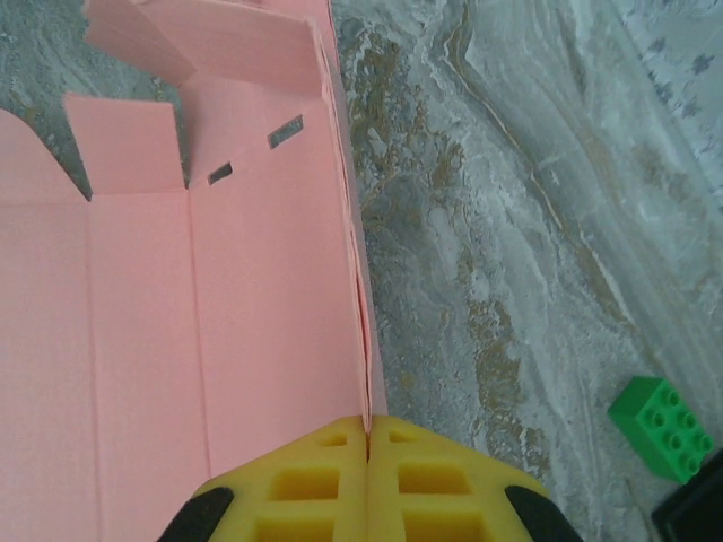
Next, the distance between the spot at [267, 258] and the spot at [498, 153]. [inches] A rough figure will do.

7 in.

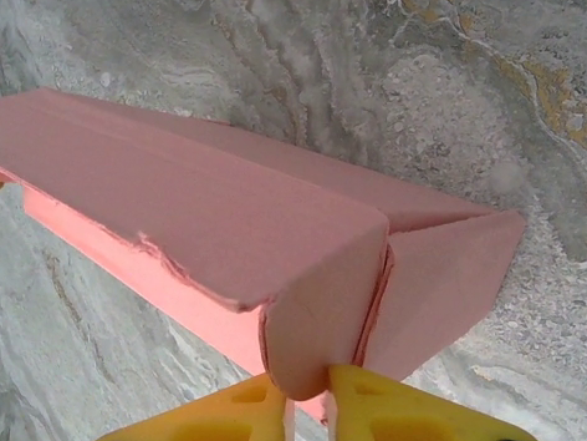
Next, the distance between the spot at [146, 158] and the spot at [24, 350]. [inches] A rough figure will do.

15 in.

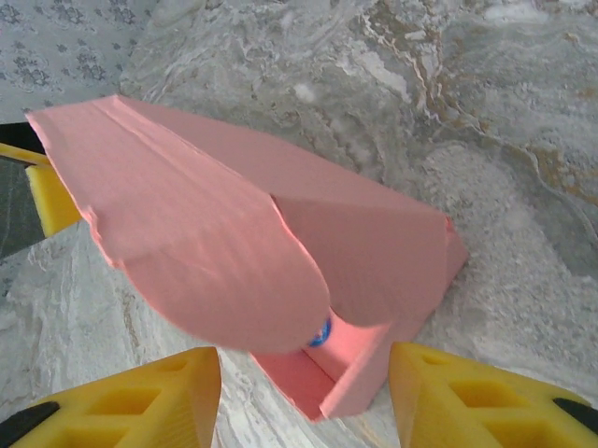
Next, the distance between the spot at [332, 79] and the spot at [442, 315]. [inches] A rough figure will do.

8 in.

